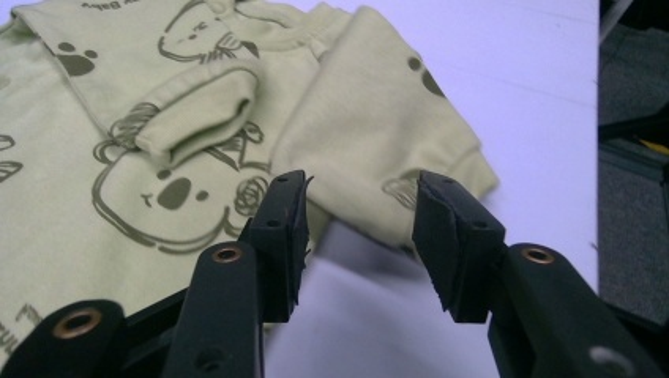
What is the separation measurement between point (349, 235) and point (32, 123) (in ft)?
0.544

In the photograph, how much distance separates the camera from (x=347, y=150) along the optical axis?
147 mm

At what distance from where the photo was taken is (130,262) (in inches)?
5.10

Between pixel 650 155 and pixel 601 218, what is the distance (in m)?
0.344

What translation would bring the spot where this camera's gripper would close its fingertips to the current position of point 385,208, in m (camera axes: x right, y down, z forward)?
(0.009, 0.000, 0.009)

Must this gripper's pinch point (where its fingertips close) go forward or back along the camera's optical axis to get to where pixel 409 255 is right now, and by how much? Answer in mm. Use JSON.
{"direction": "forward", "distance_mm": 26}

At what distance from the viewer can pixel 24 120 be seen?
17.0 centimetres

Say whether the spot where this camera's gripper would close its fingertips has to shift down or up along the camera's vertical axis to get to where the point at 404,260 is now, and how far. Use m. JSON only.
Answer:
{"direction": "down", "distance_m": 0.022}

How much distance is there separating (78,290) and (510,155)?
0.197 meters

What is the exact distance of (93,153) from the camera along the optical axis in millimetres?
160

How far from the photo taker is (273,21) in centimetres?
22.6

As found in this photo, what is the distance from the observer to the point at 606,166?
1.043 meters

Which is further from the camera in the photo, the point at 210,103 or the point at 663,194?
the point at 663,194

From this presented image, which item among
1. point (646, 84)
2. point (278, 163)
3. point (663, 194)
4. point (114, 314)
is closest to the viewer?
point (114, 314)

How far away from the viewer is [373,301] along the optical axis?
0.420ft

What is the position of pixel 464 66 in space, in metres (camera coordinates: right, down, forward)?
(0.084, -0.078, 0.218)

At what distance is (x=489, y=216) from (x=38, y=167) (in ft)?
0.606

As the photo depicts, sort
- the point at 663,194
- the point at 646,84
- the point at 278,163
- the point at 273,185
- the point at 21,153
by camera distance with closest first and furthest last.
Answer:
the point at 273,185
the point at 278,163
the point at 21,153
the point at 663,194
the point at 646,84

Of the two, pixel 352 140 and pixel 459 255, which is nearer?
pixel 459 255

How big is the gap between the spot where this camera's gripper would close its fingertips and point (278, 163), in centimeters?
4.1

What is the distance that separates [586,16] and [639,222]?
961mm

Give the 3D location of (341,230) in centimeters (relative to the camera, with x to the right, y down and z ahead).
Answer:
(0.3, 1.8, 14.5)

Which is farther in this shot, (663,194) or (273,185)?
(663,194)

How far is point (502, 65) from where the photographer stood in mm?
221

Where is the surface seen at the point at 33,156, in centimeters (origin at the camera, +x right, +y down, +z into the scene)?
(-13.8, -1.5, 15.6)

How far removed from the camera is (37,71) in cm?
18.6

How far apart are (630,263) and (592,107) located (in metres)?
0.922
